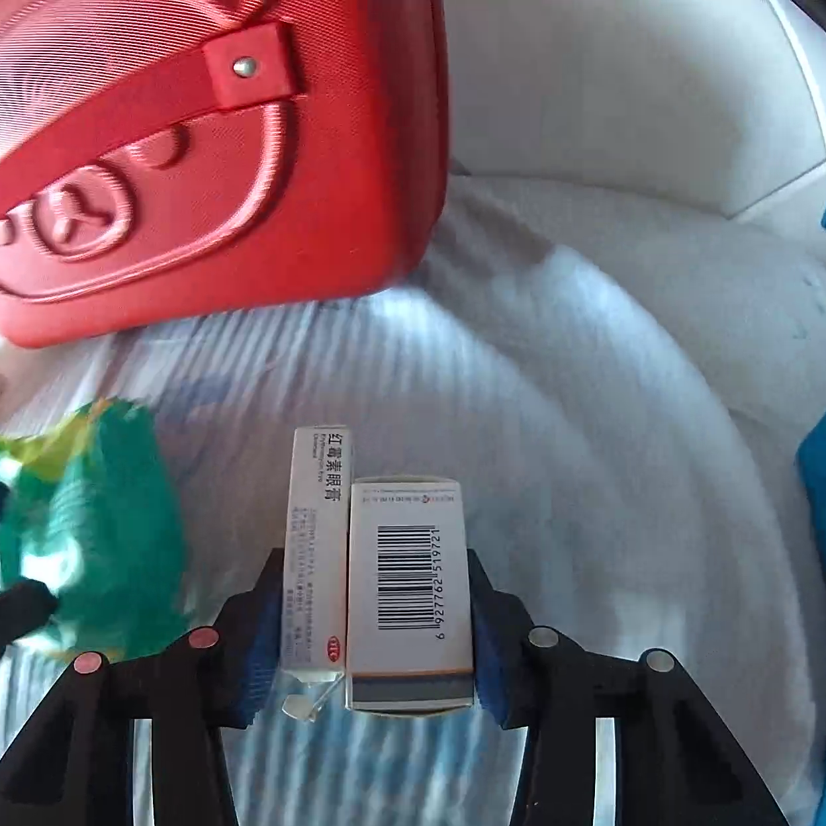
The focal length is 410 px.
the thin white box near (x=315, y=549) real width: 0.016 m
the wider barcode box near (x=408, y=588) z distance from camera: 0.095 m
